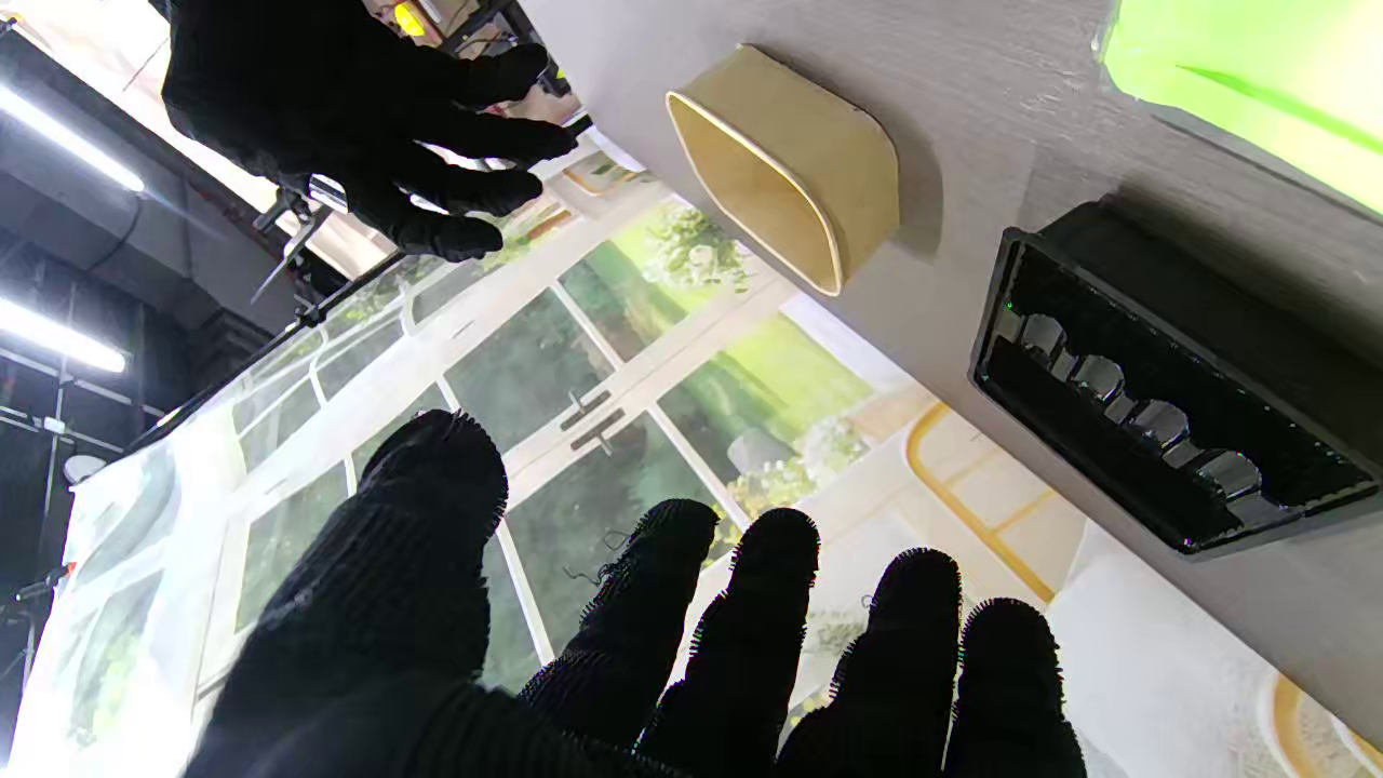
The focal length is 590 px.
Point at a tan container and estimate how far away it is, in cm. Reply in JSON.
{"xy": [790, 152], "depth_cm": 32.1}
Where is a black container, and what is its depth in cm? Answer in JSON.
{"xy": [1207, 408], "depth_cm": 22.5}
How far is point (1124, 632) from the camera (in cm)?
40.5
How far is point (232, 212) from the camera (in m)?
4.110
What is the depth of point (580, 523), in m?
0.594
